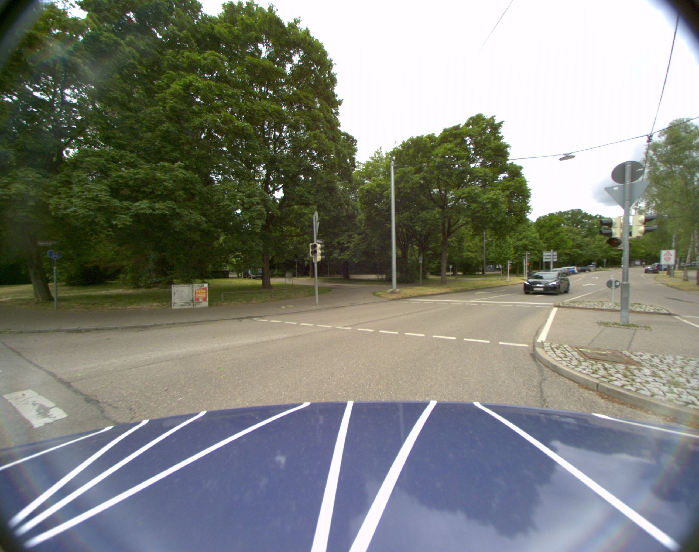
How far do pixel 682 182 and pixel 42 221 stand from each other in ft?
122

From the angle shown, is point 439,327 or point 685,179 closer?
point 439,327

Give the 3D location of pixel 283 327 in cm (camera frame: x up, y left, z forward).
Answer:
(-163, 222, 812)

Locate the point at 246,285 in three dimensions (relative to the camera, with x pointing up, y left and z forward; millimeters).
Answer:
(-724, 10680, 25006)

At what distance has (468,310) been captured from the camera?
11637 millimetres

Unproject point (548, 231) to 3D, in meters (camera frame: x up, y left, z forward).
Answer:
(10.73, -44.67, 55.43)

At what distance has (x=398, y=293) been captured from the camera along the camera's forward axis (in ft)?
62.1

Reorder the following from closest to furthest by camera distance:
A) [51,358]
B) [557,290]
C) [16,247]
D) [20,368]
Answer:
[20,368] < [51,358] < [16,247] < [557,290]

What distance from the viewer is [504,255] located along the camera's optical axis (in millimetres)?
31693

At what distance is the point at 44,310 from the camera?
11.2 m

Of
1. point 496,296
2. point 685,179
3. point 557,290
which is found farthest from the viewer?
point 685,179

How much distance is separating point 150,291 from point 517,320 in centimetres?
2405

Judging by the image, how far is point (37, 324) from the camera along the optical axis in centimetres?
889

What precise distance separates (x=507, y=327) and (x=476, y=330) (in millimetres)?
1050

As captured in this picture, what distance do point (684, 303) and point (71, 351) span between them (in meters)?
25.7

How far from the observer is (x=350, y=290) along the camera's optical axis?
20.5m

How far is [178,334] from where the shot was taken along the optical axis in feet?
25.1

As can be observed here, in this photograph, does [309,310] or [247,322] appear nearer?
[247,322]

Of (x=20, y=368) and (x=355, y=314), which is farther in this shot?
(x=355, y=314)

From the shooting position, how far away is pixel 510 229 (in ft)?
64.3

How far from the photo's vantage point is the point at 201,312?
1091 cm

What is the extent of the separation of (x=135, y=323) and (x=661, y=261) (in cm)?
5726

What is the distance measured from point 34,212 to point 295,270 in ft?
121
